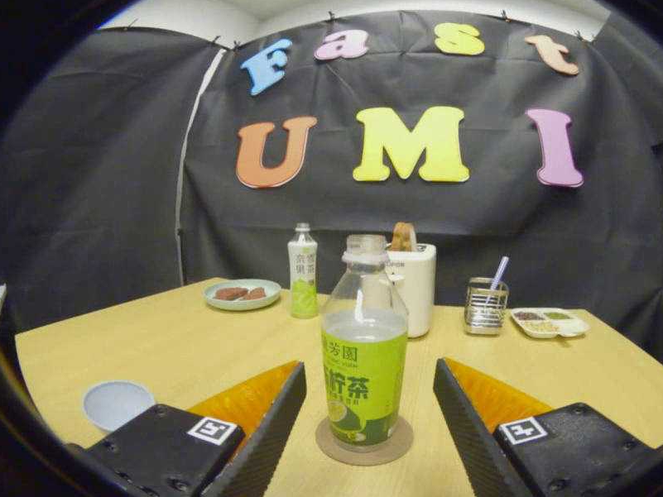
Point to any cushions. not found
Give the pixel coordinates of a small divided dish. (550, 322)
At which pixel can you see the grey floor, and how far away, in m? grey floor not visible
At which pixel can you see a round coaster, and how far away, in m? (333, 451), 0.162 m
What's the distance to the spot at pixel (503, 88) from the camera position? about 0.525 m
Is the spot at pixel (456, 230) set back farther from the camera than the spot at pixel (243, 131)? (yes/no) no
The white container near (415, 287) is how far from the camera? about 0.402 m
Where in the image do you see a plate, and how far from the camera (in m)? (242, 294), 0.655 m
